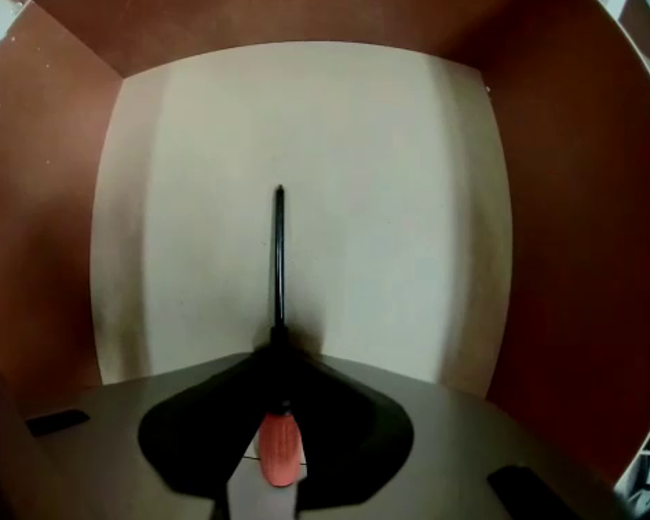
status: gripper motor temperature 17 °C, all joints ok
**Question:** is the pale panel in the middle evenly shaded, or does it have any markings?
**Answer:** it's mostly plain, with darker shadowy bands down the left and right sides.

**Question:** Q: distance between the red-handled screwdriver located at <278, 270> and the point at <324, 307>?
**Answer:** 0.031m

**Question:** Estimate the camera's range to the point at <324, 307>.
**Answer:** 0.111m

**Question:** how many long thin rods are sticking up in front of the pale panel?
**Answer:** there's just one thin rod.

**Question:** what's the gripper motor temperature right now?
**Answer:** 17 °C

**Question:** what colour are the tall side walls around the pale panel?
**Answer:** reddish brown

